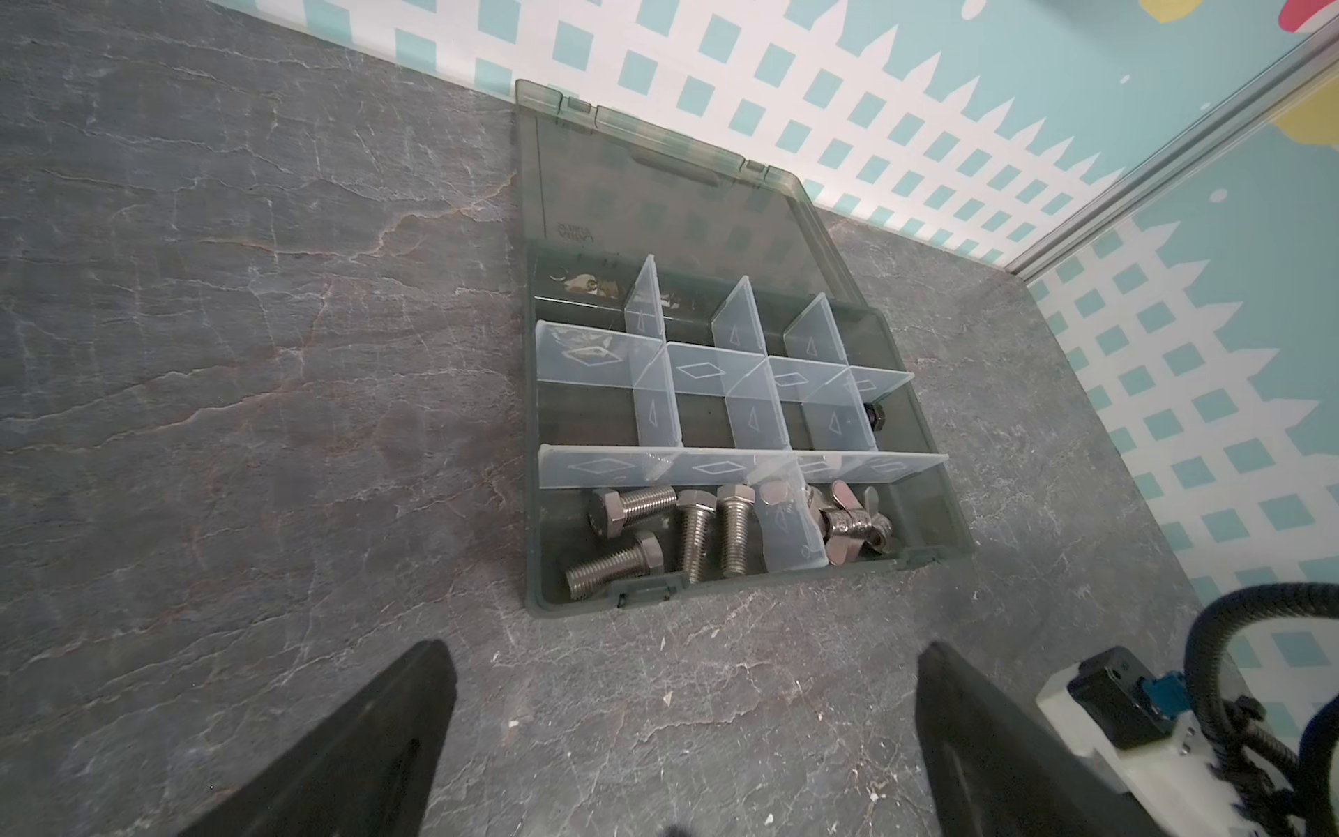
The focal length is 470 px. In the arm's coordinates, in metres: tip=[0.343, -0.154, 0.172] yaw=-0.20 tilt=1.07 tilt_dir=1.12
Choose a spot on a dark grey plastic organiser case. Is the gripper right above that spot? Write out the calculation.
Dark grey plastic organiser case: pixel (667, 204)
Spot straight below the gripper: (529, 698)
Error right in the picture ≈ 0.064 m
Error up in the picture ≈ 0.359 m
Picture right, in the arm's axes = (cos(yaw), sin(yaw)) = (cos(-0.20), sin(-0.20)) = (0.980, -0.199)
Picture up, in the arm's axes = (-sin(yaw), cos(yaw)) = (0.199, 0.980)
Move = error right × picture right + error up × picture up = 0.064 × (0.980, -0.199) + 0.359 × (0.199, 0.980) = (0.134, 0.339) m
Goal = tip + move = (0.343, -0.154) + (0.134, 0.339) = (0.477, 0.185) m
Length of the move = √(0.134² + 0.339²) = 0.365 m
Lined up (within 0.02 m)? 0.365 ≥ 0.02, so no
